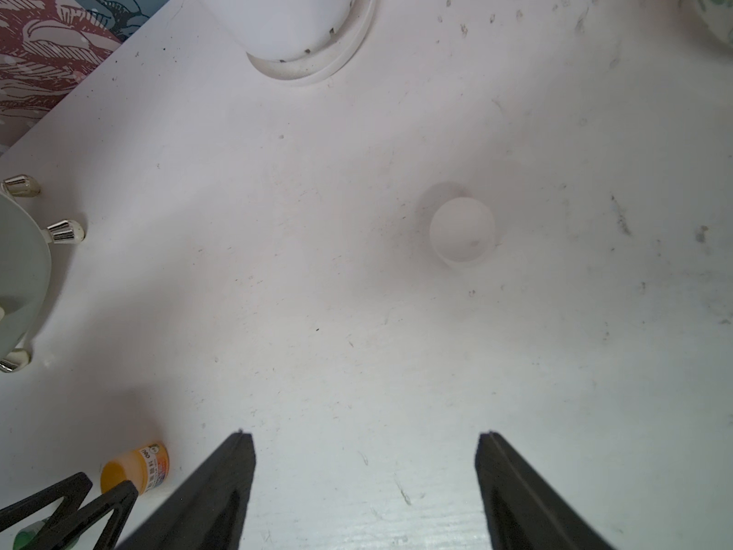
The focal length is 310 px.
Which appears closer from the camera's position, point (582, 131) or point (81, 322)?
point (582, 131)

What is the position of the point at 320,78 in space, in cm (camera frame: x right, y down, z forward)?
(-3.6, -14.3, 23.8)

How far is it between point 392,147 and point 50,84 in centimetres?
51.6

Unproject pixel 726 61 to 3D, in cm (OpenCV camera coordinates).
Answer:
(18.1, -10.0, 15.6)

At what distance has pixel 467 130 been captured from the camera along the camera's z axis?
0.199m

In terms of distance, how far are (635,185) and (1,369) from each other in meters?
0.585

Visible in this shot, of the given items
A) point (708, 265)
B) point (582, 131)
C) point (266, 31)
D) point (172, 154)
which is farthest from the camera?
point (172, 154)

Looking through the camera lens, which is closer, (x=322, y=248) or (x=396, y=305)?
(x=396, y=305)

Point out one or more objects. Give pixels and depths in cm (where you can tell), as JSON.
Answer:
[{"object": "white can", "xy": [462, 231], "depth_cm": 16.1}, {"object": "green can", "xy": [32, 540]}]

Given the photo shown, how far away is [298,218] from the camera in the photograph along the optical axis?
0.239m

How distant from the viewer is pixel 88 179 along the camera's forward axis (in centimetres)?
34.8

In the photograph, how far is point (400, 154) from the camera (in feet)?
0.702

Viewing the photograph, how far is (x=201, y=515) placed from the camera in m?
0.068

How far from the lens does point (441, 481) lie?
184 millimetres

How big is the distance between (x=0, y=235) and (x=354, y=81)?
1.110ft

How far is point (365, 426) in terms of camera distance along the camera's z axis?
0.668ft

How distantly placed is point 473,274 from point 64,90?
0.593m

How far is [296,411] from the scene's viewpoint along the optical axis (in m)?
0.223
